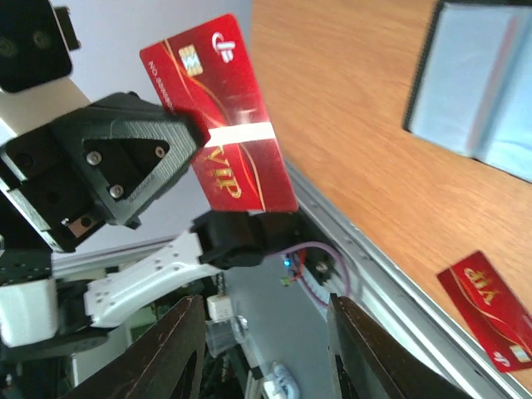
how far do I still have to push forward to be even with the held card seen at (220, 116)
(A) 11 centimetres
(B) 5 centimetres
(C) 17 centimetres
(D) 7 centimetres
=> D
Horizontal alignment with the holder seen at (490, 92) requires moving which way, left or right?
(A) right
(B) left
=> A
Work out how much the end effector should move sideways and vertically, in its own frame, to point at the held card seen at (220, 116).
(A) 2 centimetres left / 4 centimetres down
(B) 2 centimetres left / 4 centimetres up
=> B
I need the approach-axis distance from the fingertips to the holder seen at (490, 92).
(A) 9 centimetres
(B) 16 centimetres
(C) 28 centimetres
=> B
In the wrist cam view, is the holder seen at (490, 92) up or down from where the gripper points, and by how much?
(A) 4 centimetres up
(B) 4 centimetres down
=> A
